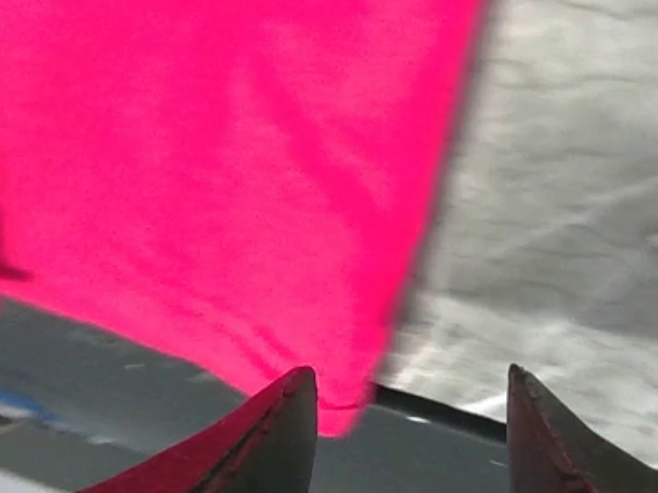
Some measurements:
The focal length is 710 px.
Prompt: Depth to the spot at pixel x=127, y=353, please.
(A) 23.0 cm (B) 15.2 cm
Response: (A)

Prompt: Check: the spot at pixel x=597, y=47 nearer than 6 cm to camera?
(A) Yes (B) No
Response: (B)

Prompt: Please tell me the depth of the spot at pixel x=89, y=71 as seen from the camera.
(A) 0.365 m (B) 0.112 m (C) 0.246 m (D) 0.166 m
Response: (D)

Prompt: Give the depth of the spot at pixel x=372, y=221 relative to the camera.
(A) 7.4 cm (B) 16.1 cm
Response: (B)

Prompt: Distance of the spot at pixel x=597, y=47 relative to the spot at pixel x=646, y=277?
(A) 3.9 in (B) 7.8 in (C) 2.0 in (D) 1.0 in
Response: (C)

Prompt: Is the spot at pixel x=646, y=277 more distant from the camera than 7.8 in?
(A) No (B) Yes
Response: (A)

